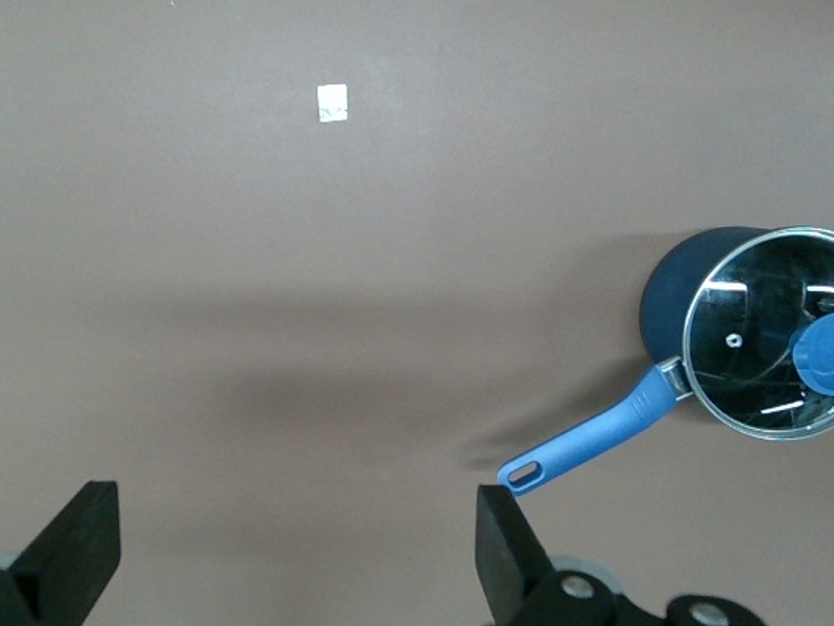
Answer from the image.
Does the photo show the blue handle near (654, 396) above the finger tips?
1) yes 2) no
1

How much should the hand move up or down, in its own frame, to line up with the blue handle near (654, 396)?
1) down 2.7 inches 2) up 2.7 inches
1

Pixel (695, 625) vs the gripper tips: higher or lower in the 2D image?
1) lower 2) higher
1

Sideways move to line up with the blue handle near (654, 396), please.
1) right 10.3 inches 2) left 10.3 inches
1

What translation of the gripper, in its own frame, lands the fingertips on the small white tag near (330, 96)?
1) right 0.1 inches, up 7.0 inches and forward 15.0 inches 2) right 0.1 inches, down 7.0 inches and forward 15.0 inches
1

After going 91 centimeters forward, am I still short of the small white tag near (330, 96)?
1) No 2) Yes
1

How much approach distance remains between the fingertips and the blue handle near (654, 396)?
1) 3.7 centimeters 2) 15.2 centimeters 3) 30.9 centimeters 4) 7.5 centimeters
3

